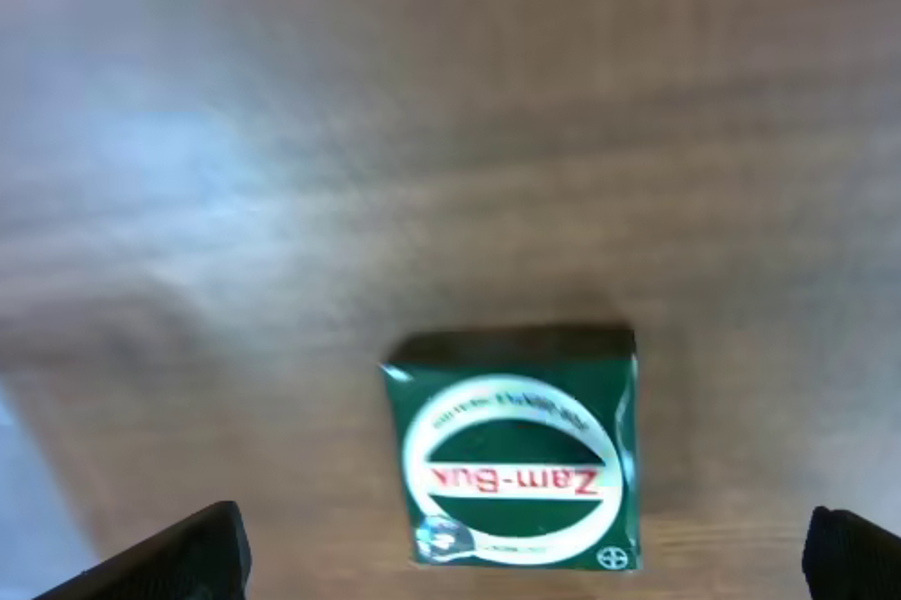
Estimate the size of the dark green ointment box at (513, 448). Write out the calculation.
Actual span ≈ 6.1 cm
Endpoints: (400, 450), (634, 446)
Span in pixels = √((634 − 400)² + (450 − 446)²) = 234 px
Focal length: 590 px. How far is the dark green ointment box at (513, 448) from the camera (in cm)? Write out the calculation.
Depth = focal length × actual span / span in pixels = 590 × 6.1 / 234 = 15.4 cm
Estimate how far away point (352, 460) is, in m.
0.186
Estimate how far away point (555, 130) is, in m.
0.150
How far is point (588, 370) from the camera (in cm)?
14.4
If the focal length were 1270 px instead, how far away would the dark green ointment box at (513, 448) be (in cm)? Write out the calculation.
Depth = focal length × actual span / span in pixels = 1270 × 6.1 / 234 = 33.1 cm
